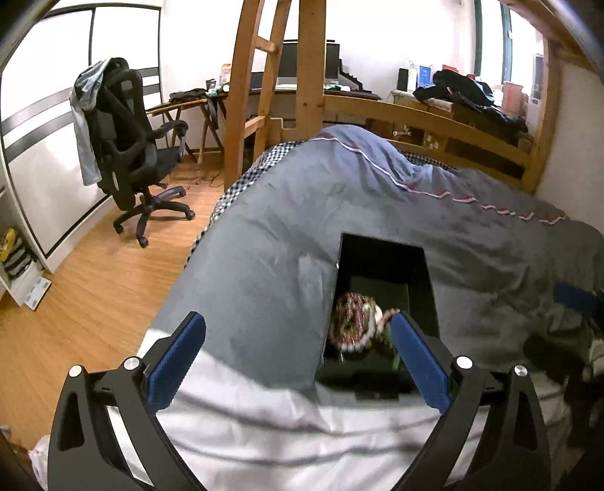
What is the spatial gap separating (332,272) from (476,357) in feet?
0.793

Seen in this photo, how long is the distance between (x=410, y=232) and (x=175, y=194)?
63.12 inches

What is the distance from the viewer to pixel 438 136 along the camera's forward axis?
84.8 centimetres

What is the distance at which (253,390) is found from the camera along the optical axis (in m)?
0.173

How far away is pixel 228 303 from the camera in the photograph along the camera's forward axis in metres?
0.227

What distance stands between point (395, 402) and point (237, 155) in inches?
24.18

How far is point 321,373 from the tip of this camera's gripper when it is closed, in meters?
0.105

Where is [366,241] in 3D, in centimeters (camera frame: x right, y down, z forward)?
(8.7, -1.3, 29.4)

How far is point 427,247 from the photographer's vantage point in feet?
1.199

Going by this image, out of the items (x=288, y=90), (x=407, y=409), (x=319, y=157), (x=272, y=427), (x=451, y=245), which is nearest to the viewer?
(x=272, y=427)

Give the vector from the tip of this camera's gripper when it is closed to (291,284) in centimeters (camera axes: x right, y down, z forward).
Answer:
(-1.0, 0.6, 15.2)

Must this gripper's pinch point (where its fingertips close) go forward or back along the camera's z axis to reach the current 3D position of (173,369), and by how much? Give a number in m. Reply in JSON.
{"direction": "back", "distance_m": 0.057}

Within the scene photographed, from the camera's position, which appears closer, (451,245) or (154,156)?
(451,245)

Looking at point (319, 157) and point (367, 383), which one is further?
point (319, 157)

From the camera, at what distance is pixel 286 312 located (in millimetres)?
251

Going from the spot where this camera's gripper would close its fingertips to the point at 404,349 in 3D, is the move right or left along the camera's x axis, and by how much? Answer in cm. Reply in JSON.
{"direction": "right", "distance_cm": 4.9}

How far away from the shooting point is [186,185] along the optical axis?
1707 mm

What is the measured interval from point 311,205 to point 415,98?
4.365 ft

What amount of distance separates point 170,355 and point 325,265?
0.272 meters

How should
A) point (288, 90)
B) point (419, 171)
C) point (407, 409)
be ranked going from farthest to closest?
1. point (288, 90)
2. point (419, 171)
3. point (407, 409)

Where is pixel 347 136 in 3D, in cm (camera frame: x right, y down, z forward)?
(12.0, -28.8, 52.5)

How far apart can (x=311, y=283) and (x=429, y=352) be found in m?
0.231

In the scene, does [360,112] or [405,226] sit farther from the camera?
[360,112]

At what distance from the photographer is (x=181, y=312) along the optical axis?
207 mm

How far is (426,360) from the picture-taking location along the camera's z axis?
0.240 feet

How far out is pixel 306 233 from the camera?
343mm

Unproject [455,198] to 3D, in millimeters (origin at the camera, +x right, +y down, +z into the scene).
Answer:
(398, -136, 488)
